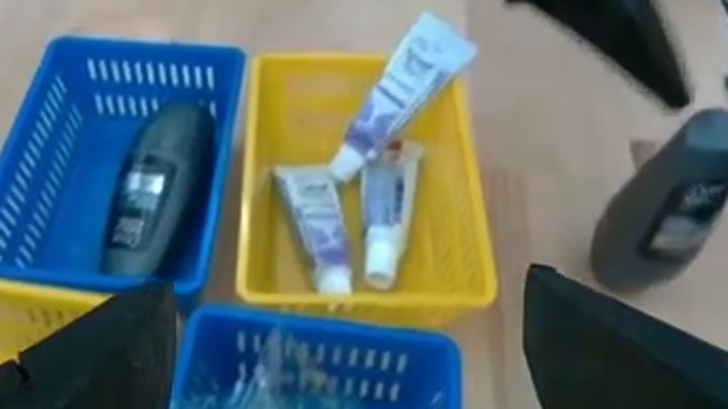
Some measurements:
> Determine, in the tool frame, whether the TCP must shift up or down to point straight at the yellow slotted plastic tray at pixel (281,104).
In the gripper's frame, pointing straight at the yellow slotted plastic tray at pixel (281,104) requires the gripper to move down.
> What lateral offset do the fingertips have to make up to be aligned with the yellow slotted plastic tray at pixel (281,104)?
Close to 1.1 cm to the left.
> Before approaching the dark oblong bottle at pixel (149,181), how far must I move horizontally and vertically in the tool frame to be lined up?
The sideways and vertical offset from the gripper's axis to the dark oblong bottle at pixel (149,181) is 7.9 cm to the left and 6.9 cm down.
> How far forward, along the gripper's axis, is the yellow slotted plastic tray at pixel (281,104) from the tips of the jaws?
29.3 cm or so.
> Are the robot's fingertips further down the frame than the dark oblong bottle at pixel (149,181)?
Yes.
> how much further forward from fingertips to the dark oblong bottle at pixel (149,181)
23.5 cm forward.
